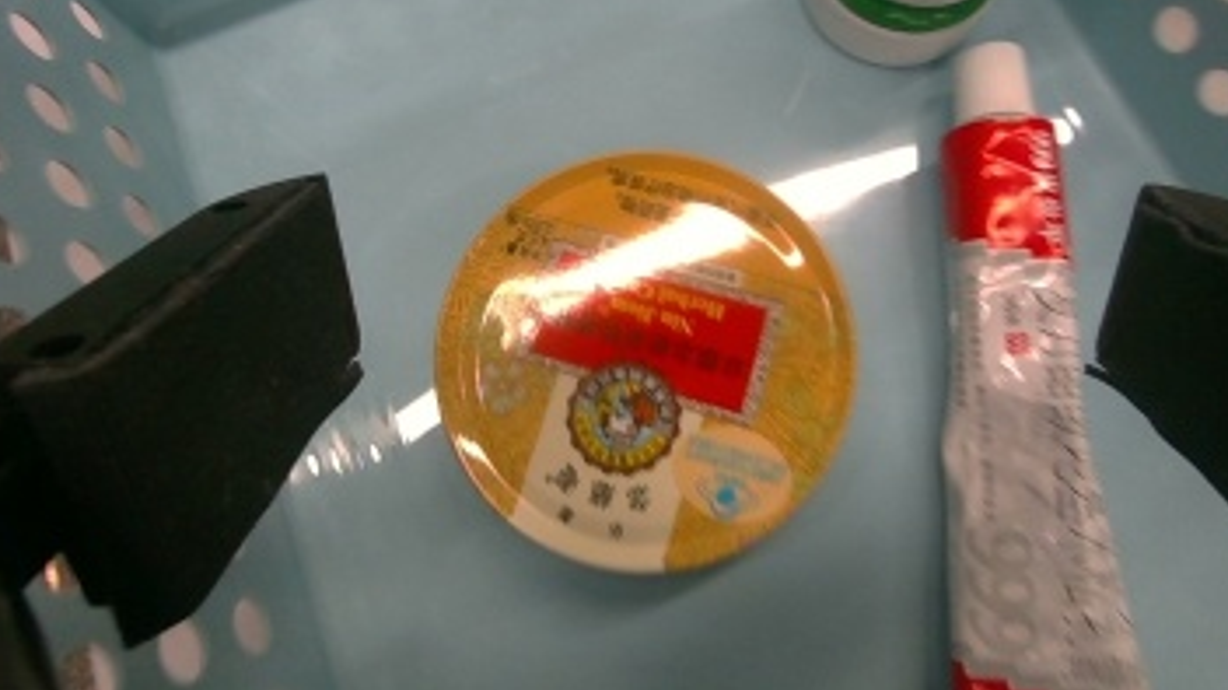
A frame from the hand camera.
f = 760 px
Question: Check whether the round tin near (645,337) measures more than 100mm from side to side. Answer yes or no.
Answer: no

